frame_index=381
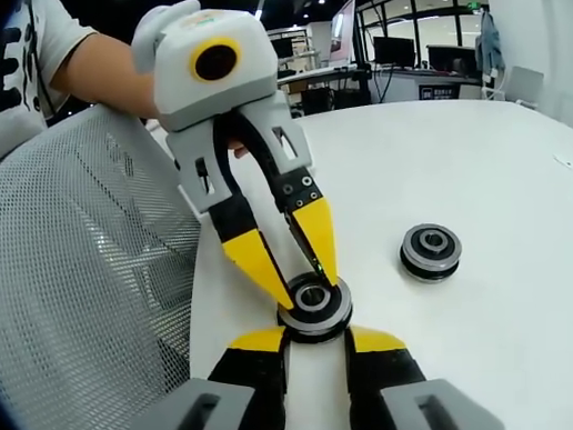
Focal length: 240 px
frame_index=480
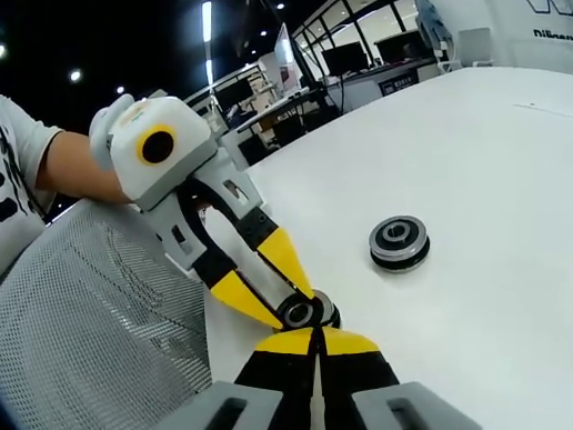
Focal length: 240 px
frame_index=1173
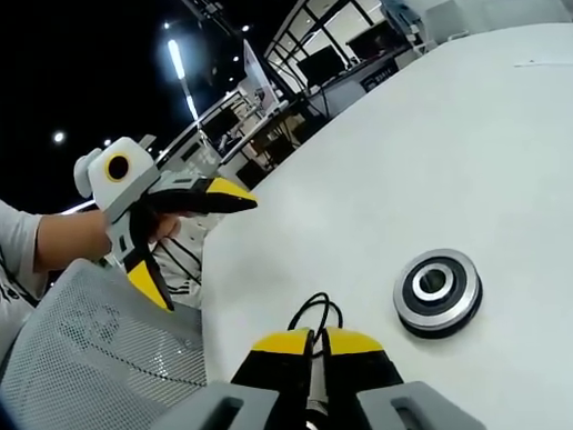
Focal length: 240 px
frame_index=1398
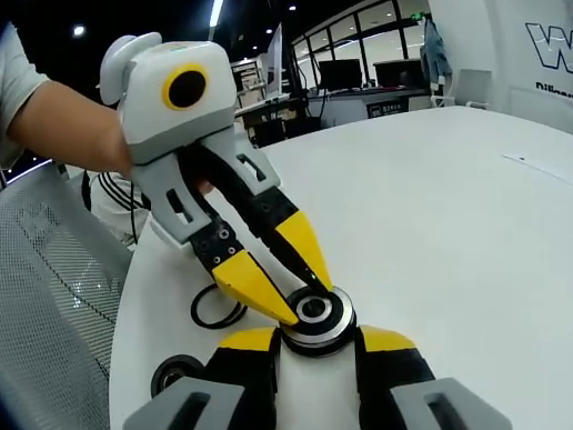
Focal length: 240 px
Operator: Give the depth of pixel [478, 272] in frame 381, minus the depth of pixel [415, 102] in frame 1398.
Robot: -1686 mm.
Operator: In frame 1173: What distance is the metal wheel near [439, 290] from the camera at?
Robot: 81 mm.
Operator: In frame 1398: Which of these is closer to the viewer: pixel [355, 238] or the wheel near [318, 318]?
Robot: The wheel near [318, 318].
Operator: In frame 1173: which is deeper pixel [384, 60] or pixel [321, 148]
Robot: Pixel [384, 60].
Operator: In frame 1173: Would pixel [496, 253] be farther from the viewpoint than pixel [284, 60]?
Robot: No.
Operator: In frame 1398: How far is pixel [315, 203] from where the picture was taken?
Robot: 261 mm.
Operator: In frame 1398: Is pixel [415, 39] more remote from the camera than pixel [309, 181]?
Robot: Yes.
